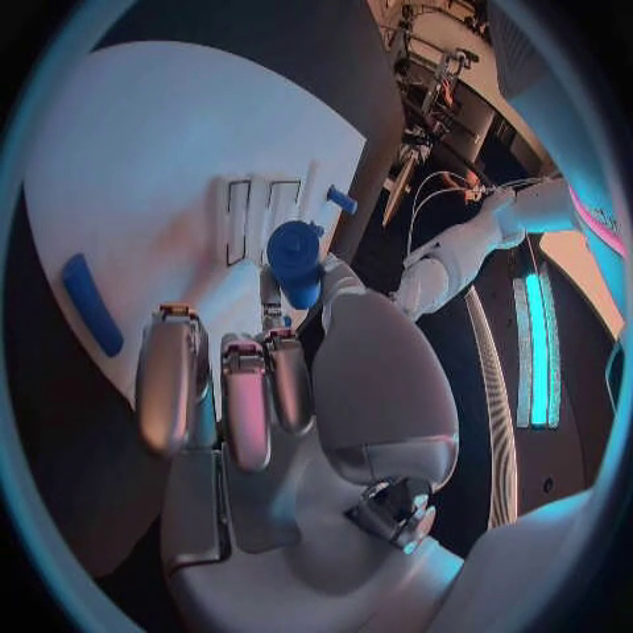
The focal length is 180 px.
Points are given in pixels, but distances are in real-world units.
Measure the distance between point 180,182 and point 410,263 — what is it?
0.382 m

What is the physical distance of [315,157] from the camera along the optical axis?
0.559 feet

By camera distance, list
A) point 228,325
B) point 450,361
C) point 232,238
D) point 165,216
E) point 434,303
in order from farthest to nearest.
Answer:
point 450,361, point 434,303, point 228,325, point 232,238, point 165,216

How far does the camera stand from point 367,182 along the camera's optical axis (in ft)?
1.291

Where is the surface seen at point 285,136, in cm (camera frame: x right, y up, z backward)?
(-2.3, 12.1, -12.1)

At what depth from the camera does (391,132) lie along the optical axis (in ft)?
1.141

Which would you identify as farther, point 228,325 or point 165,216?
point 228,325

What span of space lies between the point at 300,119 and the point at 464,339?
241.3 centimetres

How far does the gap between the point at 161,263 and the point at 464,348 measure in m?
2.360

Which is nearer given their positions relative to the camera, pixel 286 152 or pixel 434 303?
pixel 286 152

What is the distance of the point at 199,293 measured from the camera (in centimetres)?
12.8

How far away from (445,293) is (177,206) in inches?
15.82

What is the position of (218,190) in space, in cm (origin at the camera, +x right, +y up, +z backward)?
(-6.4, 6.7, -9.9)

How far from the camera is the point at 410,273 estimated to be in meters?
0.319

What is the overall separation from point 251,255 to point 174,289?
0.226 feet

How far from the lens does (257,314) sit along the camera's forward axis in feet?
0.769

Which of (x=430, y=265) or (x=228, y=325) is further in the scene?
(x=430, y=265)

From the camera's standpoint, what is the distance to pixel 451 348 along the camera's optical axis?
148.5 cm

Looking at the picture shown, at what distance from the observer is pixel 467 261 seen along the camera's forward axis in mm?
277

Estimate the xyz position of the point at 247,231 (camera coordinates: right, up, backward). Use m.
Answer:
(-0.052, 0.054, -0.131)

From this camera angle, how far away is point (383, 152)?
376 mm

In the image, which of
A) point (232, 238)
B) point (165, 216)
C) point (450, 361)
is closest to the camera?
point (165, 216)

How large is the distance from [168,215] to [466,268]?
45.0cm
